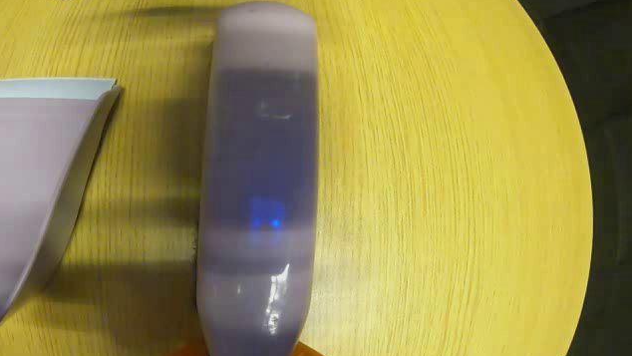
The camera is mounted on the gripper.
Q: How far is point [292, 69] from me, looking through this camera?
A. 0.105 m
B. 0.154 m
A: A. 0.105 m
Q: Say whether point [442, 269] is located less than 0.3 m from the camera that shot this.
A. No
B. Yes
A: B. Yes
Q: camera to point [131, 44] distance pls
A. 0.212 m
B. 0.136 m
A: B. 0.136 m
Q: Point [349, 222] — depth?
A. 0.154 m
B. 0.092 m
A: A. 0.154 m
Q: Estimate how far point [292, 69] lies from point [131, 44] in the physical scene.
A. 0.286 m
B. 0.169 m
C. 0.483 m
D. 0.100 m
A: D. 0.100 m
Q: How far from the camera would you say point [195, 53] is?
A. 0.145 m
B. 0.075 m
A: A. 0.145 m
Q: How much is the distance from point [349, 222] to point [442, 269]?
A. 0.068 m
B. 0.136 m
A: A. 0.068 m
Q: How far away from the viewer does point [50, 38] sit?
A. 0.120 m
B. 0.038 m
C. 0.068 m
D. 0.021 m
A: A. 0.120 m
